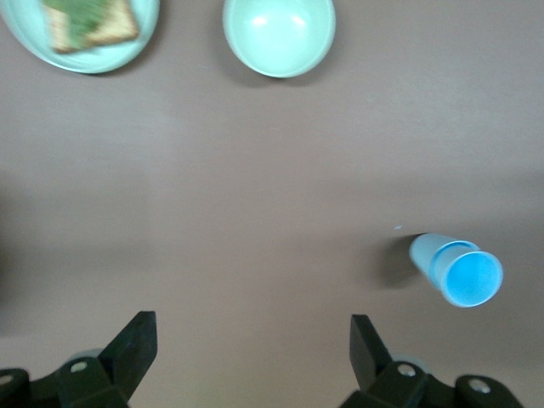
**What is the depth value of the spot at pixel (59, 326)? Measure in centimetres. Just the number.**
53.4

**Distance of the spot at pixel (401, 52) from the lens? Measure in centimetres. Just the number.**
47.2

**What's the camera depth reading for the spot at pixel (467, 305)? Measure in centimetres. Just the number.**
42.0

